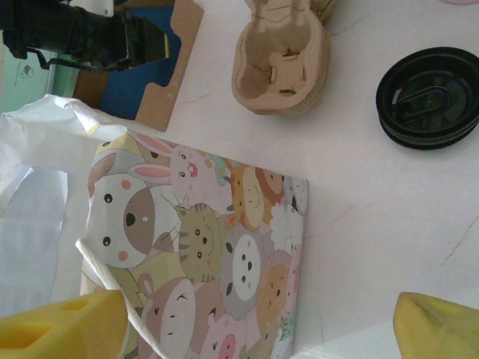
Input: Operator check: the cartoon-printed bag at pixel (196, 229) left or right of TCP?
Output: left
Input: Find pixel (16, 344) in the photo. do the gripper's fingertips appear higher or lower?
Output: higher
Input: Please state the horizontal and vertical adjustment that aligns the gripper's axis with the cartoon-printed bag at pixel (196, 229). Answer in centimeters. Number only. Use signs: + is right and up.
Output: [-4.1, -4.0]
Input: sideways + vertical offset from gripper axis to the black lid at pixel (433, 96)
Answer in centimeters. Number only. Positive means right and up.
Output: [+16.1, +2.2]
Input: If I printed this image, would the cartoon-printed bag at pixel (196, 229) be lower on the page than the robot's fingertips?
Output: no
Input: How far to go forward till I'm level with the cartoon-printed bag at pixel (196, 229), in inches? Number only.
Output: 4.0
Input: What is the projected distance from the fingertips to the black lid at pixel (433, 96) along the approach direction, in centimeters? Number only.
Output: 23.4
